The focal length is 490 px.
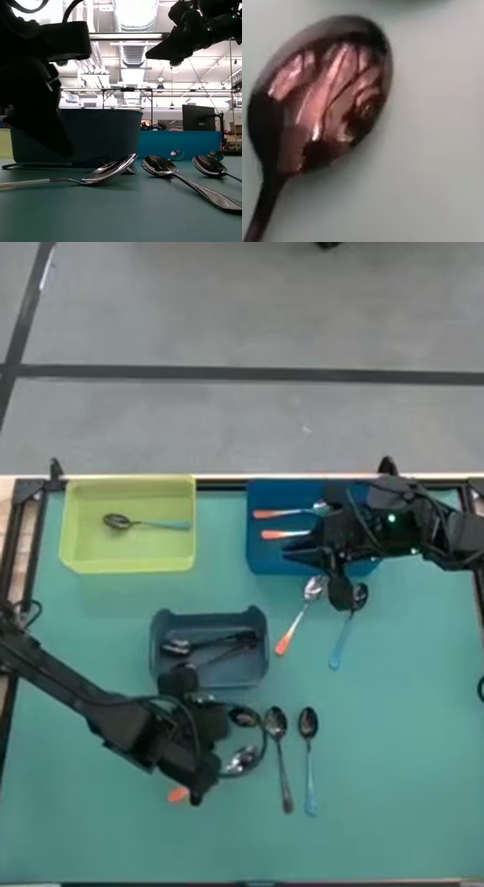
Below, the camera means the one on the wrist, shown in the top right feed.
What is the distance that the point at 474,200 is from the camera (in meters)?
0.132

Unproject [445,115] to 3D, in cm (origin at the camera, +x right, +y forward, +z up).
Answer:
(2.1, 14.0, 0.1)

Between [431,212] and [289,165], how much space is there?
0.126ft

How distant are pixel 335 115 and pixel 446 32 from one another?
0.140 ft

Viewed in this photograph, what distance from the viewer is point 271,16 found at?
0.153 meters

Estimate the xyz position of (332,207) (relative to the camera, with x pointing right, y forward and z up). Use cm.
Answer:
(-0.8, 13.2, -2.3)

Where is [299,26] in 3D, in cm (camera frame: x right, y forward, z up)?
(-2.0, 15.1, 2.8)

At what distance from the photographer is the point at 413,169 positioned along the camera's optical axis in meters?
0.135

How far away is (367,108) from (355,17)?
0.026 m

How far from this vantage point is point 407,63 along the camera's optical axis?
145 millimetres

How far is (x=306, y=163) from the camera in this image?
4.90 inches

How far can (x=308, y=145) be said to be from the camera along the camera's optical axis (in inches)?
4.90

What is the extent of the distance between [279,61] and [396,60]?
0.034 metres

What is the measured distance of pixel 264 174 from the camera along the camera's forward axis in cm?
12.5

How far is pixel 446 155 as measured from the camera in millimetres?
136

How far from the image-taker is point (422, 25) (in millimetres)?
149
